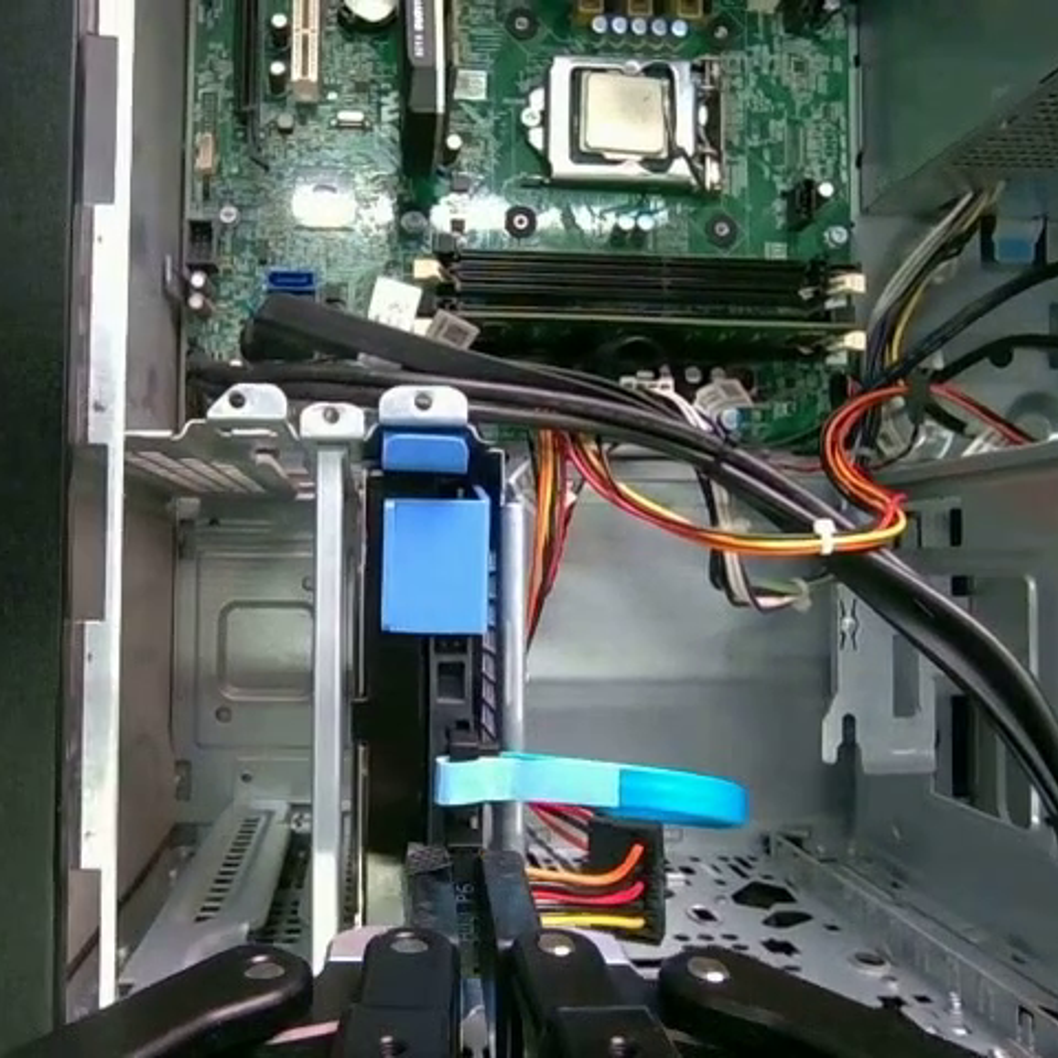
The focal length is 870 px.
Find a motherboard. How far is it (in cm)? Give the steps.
Pixel: (598, 186)
Endpoints: (186, 219), (849, 219)
Size in the image = 849 − 186 = 663 px
Actual size ≈ 24.4 cm
Depth = focal length × actual size / size in the image = 870 × 24.4 / 663 = 32.0 cm
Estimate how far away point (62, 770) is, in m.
0.150
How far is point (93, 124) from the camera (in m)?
0.158
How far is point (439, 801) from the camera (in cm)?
15.9
